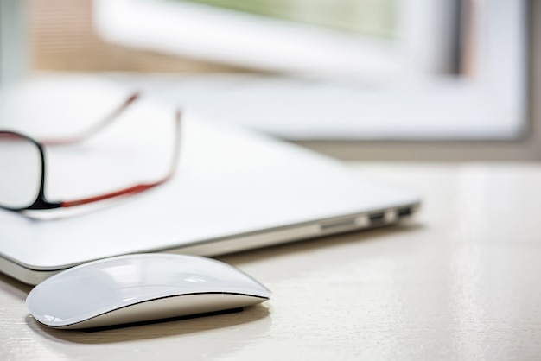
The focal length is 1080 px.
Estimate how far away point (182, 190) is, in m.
0.656
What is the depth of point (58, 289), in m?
0.481
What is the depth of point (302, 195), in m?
0.666
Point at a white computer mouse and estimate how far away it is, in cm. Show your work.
Position in the image: (142, 291)
Edges: (26, 300), (268, 289)
Apparent size = sqrt((268 - 26)^2 + (300 - 289)^2) = 242 px
Real size ≈ 10.8 cm
Distance = focal length * real size / apparent size = 1080 * 10.8 / 242 = 48.2 cm
